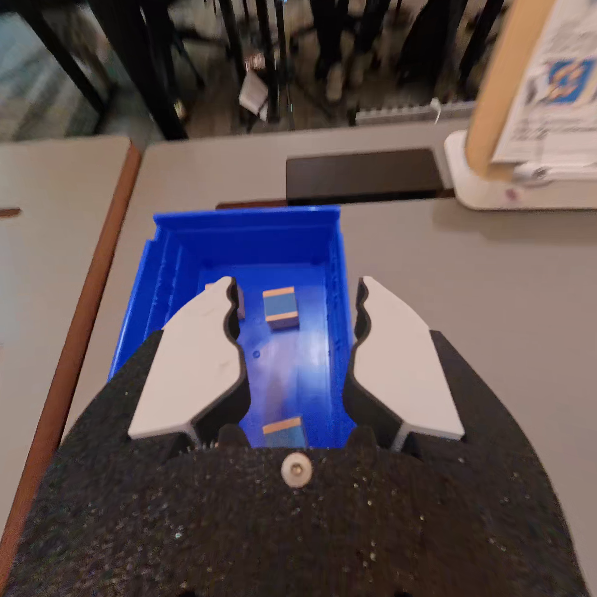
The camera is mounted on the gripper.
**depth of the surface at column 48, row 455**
The surface at column 48, row 455 sits about 0.29 m away.

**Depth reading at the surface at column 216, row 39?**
Depth: 1.76 m.

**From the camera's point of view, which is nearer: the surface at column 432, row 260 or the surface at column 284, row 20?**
The surface at column 432, row 260 is closer to the camera.

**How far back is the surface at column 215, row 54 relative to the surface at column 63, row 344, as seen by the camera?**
Just about 1.60 m.

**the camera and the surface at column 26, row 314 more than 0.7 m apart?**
Nope

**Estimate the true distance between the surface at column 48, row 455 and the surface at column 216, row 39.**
My estimate is 2.49 m.

